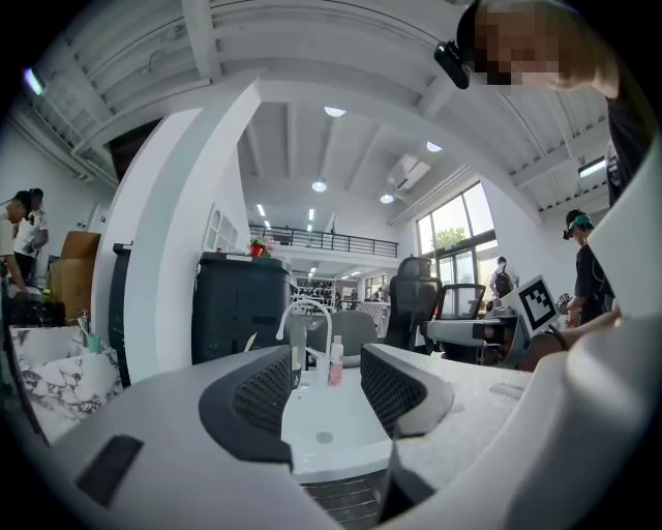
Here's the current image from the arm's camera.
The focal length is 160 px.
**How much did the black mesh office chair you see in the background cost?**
I can't tell from the photo how much the chair cost.

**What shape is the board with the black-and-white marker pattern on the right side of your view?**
Square

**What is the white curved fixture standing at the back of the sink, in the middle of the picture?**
A faucet

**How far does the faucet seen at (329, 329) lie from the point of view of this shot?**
60 cm

